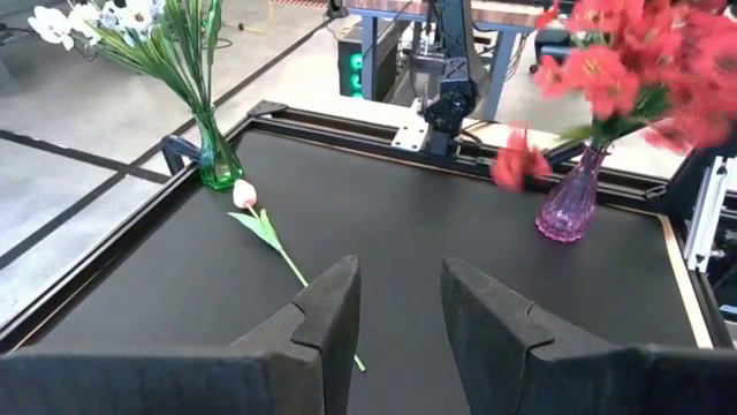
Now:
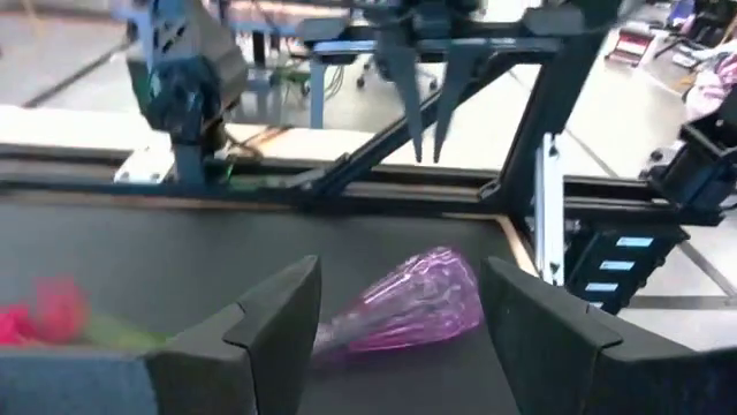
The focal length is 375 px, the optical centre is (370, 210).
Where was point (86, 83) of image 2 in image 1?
[298, 55]
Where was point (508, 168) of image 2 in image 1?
[676, 178]
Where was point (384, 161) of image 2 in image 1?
[572, 159]
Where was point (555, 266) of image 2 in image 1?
[701, 257]
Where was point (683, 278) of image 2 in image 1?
out of view
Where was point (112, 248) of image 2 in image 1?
[394, 186]
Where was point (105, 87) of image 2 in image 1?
[310, 58]
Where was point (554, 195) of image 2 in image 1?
[714, 206]
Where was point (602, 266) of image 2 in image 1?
out of view
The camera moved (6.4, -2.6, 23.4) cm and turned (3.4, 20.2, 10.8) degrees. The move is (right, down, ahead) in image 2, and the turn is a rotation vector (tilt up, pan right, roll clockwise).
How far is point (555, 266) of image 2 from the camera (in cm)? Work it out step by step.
Match in image 1: (701, 257)
Lens distortion: small
With the camera's turn undone = (701, 257) rotated by (-3.4, -20.2, -10.8) degrees = (521, 228)
Parallax in y = 228 - 266 = -38 px
Pixels from centre = 228 - 210 = 18 px
Depth = (focal length * move down - pixels from centre * move ahead) / parallax = (375 * (-2.6) - 18 * 23.4) / (-38) = (-975 - 421.2) / (-38) = -1396.2 / (-38) = 36.7 cm
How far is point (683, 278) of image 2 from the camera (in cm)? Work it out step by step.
Match in image 1: out of view, so can't triangulate
Depth: about 158.5 cm
